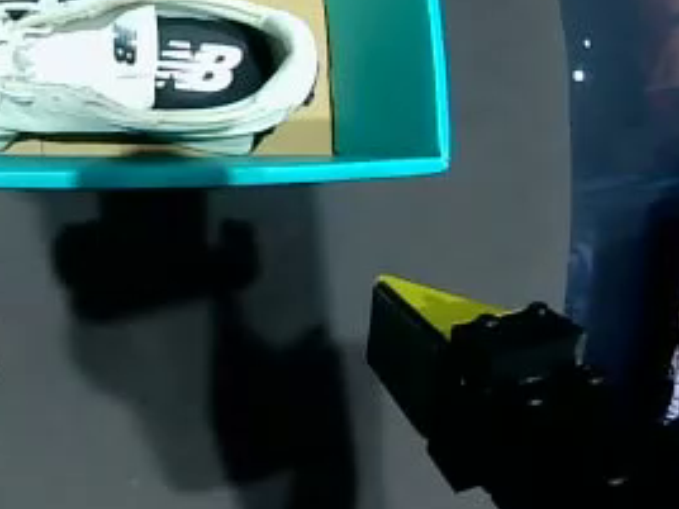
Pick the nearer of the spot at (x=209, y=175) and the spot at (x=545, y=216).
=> The spot at (x=209, y=175)
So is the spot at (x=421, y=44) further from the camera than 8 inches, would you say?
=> Yes
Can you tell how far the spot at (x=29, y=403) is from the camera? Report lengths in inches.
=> Approx. 13.6 inches
